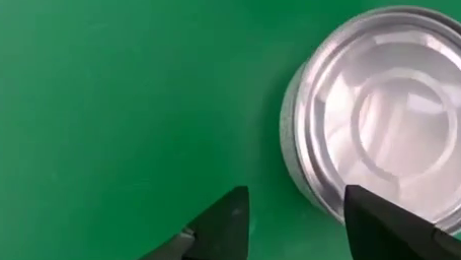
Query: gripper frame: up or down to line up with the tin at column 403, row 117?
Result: The gripper should go up.
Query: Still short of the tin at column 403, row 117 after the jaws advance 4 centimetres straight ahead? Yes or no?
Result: no
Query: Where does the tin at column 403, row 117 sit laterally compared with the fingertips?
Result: Best guess: 4.3 centimetres right.
